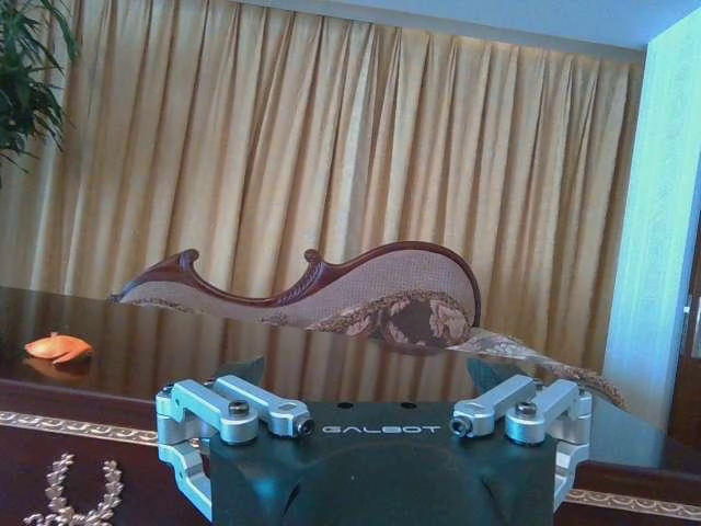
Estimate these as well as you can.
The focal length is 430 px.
estimated depth of pixel [486, 20] (metres): 2.18
pixel [623, 82] depth estimate (metres): 2.54
proximity winner pixel [386, 250] vs pixel [26, 182]: pixel [386, 250]
distance between pixel [26, 182] and pixel [623, 82] (metres): 3.54
further back: pixel [87, 481] or pixel [151, 230]: pixel [151, 230]
pixel [486, 20] ↔ pixel [313, 244] distance (metres): 1.48
